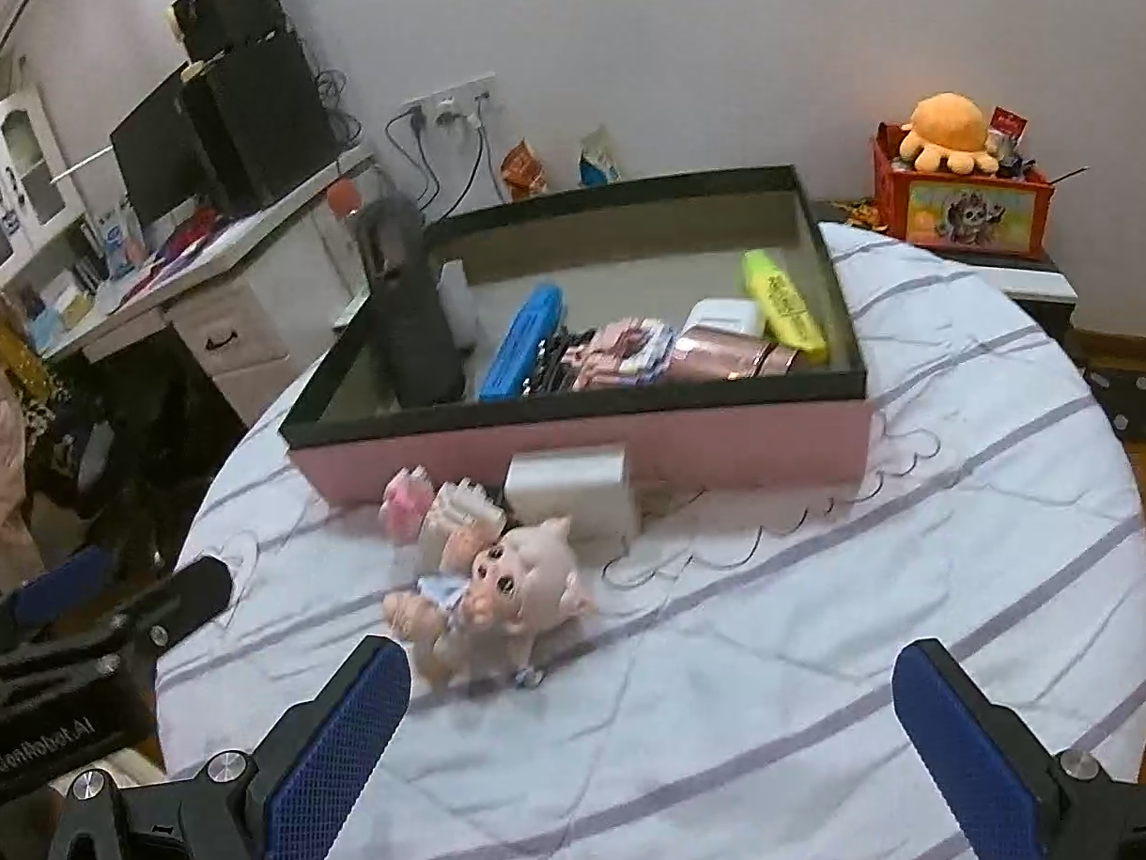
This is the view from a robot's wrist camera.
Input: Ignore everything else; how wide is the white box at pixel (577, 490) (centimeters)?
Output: Around 5.2 cm, I'd say.
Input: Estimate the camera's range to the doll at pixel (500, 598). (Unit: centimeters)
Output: Roughly 20.1 cm from the viewpoint.
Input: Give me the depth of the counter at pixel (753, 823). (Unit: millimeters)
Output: That's 158 mm.
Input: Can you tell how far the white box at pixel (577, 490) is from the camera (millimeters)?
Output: Close to 228 mm.
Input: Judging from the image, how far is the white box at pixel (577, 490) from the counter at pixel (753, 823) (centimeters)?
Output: 14.0 cm
